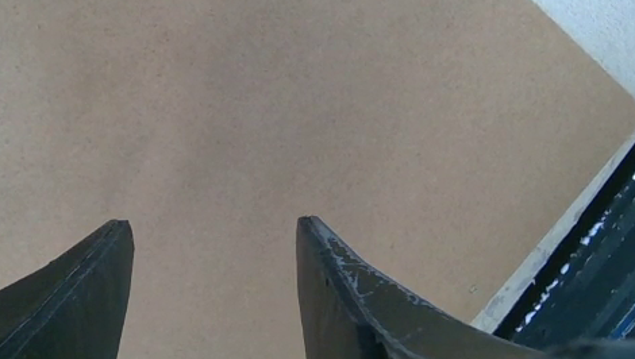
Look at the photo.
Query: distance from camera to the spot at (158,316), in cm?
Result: Around 23.7 centimetres.
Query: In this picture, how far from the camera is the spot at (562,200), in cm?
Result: It's roughly 28.5 centimetres from the lens.
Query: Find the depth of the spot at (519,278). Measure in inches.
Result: About 11.9 inches from the camera.
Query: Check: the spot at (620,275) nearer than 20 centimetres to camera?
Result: No
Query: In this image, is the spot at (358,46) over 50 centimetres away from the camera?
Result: No
